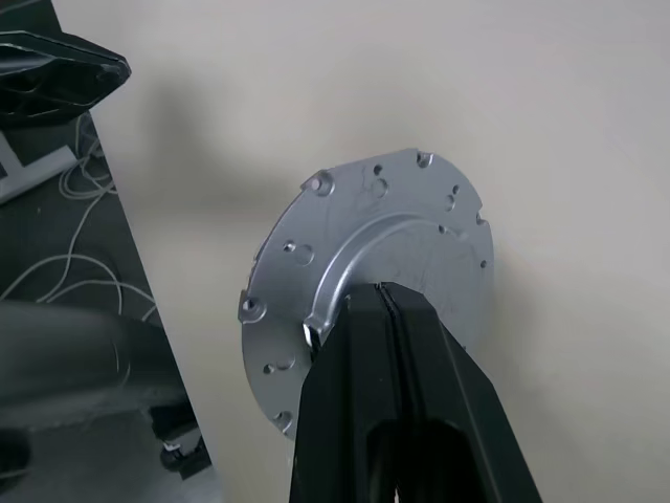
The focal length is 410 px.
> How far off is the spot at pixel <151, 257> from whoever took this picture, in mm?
Its depth is about 220 mm.
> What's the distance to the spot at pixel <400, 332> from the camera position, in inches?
The spot at pixel <400, 332> sits about 2.8 in away.
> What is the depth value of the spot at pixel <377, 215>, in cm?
10.5 cm from the camera.
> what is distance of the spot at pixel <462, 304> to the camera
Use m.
Maybe 0.122 m.
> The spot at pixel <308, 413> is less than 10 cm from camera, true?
yep
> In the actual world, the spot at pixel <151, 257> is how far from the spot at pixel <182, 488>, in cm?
Around 78.5 cm, point to point.
